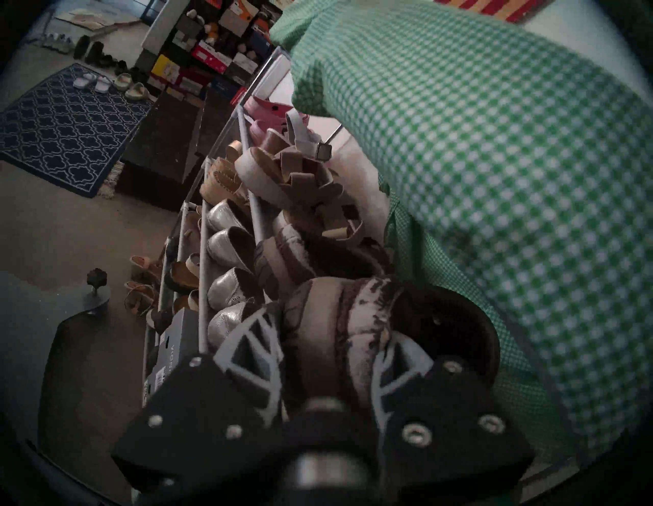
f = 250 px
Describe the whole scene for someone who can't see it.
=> A black gripper with grey fingers is positioned around a brown shoe at the near end of a rack full of sandals and other shoes. A green and white checked cloth fills much of the right side. In the background, there are stacked boxes, a dark blue rug with a white lattice pattern and more shoes on the floor.
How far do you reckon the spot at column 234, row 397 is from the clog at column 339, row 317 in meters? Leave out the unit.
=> 0.051
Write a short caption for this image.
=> A gripper reaches for a brown shoe on a crowded shoe rack beside a green checked cloth.
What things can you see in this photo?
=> There are many shoes on a rack, a green and white checked cloth, a dark blue patterned rug, stacked boxes and a black gripper.
